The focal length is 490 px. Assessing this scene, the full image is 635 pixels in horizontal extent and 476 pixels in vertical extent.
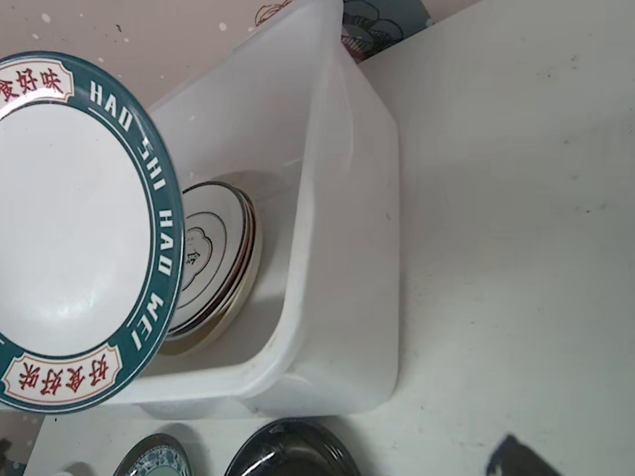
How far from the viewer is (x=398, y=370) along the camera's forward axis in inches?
14.86

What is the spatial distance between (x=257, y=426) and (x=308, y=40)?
32.1 centimetres

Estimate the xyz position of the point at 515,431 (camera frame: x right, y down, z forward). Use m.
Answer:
(0.113, 0.104, 0.314)

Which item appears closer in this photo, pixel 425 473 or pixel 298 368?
pixel 298 368

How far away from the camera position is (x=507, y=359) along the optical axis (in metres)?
0.334

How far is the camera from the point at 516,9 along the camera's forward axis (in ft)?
1.491

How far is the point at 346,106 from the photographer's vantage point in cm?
36.2

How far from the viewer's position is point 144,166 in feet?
0.731

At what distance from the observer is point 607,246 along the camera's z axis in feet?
1.069

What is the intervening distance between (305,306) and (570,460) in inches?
6.45

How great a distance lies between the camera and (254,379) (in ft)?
0.833

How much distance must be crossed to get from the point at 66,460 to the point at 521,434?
547 mm

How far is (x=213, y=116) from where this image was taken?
0.521m

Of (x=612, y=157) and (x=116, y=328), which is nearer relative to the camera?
(x=116, y=328)

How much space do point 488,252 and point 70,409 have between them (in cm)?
28.9

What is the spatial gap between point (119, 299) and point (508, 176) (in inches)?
11.56

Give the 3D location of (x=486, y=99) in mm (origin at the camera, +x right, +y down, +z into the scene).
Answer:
(142, -113, 431)

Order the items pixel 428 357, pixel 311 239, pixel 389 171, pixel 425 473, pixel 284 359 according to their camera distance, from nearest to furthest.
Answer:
pixel 284 359 < pixel 311 239 < pixel 425 473 < pixel 428 357 < pixel 389 171

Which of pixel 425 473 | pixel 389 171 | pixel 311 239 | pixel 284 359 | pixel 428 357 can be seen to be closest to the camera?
pixel 284 359

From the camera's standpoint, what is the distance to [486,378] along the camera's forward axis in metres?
0.336

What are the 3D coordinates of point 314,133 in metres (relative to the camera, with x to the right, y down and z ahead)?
(-0.003, -0.065, 0.317)

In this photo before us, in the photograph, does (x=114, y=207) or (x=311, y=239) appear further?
(x=311, y=239)

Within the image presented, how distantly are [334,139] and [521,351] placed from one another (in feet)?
0.562
